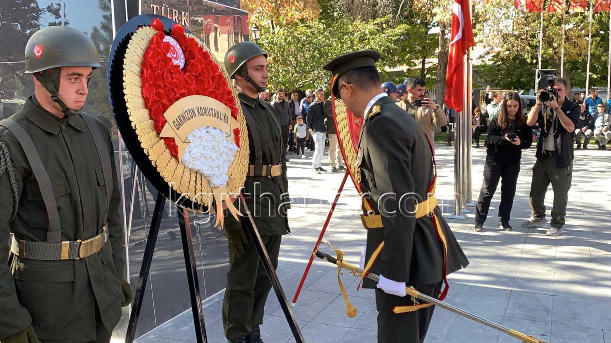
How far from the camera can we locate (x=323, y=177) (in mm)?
12158

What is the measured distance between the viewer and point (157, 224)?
10.1 ft

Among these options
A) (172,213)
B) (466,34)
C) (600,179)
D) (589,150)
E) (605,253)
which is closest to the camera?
(172,213)

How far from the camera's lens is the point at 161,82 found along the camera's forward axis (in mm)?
2887

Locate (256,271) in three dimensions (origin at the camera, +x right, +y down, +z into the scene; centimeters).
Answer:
(-33, 67, 381)

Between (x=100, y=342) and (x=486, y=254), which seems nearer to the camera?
(x=100, y=342)

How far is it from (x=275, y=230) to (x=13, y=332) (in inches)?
74.8

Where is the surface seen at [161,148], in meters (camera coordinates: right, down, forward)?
(-0.72, -0.11, 2.83)

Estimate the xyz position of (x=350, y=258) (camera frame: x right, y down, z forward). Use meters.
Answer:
(0.49, 0.95, 6.18)

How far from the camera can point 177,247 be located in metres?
4.61

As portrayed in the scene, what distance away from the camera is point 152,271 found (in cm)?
437

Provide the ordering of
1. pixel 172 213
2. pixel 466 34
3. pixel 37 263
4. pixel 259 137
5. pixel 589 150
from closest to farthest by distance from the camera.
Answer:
pixel 37 263, pixel 259 137, pixel 172 213, pixel 466 34, pixel 589 150

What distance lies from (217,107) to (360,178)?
923mm

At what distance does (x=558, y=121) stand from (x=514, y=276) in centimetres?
255

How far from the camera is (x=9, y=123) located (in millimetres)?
2362

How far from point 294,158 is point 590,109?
9.85 m

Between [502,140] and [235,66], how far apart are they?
4476mm

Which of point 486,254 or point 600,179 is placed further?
point 600,179

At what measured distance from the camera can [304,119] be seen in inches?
689

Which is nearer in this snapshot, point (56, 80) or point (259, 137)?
point (56, 80)

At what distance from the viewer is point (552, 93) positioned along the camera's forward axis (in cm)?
679

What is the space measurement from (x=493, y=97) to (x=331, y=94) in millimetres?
15618

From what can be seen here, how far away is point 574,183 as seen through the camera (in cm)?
1091
